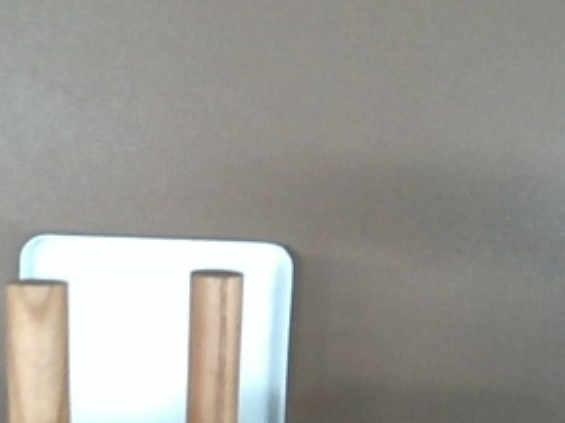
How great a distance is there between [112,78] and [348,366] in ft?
0.485

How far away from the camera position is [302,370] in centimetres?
31.4

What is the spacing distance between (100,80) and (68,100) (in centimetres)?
1.5

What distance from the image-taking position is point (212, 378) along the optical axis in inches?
8.07

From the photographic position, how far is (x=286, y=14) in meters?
0.307

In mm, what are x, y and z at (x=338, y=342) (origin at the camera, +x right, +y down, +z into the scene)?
(23, 54, 314)

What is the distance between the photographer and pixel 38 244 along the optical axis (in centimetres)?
30.0

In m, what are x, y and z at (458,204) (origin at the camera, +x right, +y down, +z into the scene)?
(0.070, -0.002, 0.315)

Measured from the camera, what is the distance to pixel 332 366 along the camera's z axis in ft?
1.033

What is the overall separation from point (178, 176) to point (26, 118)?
63mm

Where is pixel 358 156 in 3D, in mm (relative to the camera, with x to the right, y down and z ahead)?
(29, -21, 311)

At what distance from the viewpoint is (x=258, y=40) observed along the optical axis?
30.7 cm

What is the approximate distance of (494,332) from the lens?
12.53 inches

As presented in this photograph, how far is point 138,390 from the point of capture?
305 millimetres

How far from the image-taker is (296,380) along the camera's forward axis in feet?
1.033

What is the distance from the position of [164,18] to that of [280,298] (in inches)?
4.58

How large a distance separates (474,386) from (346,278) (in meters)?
0.071

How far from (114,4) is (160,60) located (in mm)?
27
